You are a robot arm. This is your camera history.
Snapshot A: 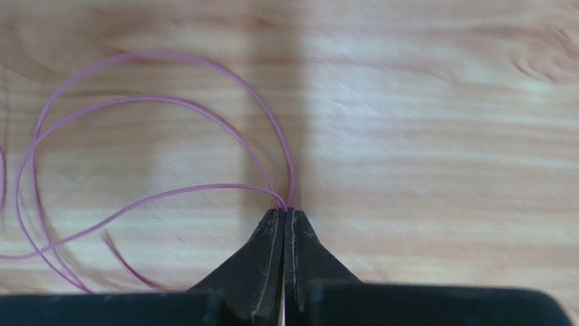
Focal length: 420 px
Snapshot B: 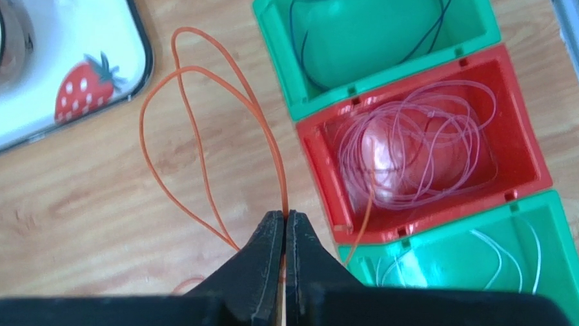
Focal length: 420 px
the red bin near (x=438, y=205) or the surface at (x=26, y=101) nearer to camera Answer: the red bin near (x=438, y=205)
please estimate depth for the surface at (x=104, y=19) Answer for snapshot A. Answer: 4.7 inches
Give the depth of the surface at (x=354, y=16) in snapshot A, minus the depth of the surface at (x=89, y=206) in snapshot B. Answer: -12.5 inches
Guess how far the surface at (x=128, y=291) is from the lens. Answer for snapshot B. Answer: 17.3 inches
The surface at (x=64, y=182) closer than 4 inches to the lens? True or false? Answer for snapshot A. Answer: false
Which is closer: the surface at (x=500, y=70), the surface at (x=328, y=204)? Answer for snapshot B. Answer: the surface at (x=500, y=70)
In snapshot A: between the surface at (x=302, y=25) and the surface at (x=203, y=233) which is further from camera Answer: the surface at (x=203, y=233)
